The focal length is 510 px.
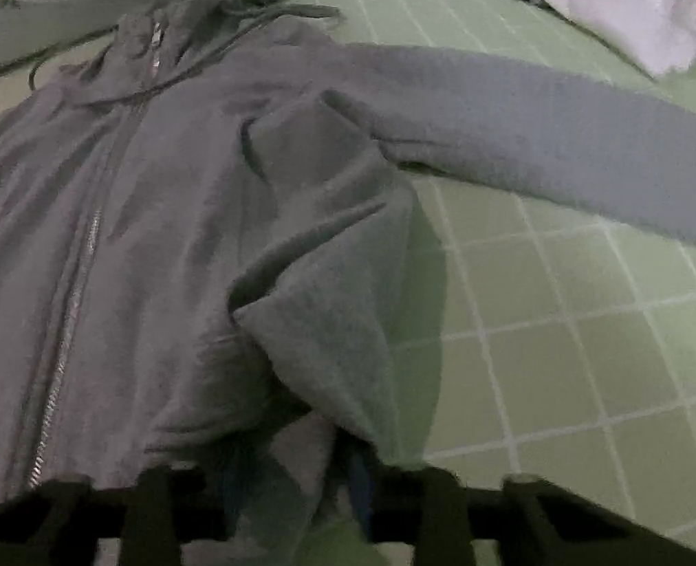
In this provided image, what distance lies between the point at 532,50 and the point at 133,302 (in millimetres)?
333

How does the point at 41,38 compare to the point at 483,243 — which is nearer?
the point at 483,243

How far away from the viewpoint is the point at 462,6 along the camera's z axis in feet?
1.367

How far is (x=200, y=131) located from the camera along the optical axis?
11.18 inches

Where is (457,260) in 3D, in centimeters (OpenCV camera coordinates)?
(4.8, -1.0, 22.2)

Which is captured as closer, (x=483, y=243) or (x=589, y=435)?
(x=589, y=435)

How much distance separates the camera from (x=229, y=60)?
0.351 metres

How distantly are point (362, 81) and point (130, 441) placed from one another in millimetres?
240

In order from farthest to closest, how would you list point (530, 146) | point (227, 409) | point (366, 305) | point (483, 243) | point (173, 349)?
point (530, 146), point (483, 243), point (173, 349), point (366, 305), point (227, 409)

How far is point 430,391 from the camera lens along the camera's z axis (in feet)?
0.600

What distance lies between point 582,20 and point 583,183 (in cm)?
22.3

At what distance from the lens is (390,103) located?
0.915 ft

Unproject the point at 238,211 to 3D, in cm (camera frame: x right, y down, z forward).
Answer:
(-5.0, -3.3, 23.3)

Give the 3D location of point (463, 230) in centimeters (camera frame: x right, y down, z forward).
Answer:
(5.3, -2.4, 23.3)

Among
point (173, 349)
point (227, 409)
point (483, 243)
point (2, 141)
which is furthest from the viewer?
point (2, 141)

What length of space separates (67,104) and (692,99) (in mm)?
484

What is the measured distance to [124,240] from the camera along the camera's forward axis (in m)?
0.236

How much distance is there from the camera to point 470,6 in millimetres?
416

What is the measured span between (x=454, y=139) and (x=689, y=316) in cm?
14.6

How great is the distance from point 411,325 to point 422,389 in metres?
0.029

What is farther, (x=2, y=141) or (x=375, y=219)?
(x=2, y=141)

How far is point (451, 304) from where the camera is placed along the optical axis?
0.207 metres

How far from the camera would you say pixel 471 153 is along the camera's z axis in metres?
0.254
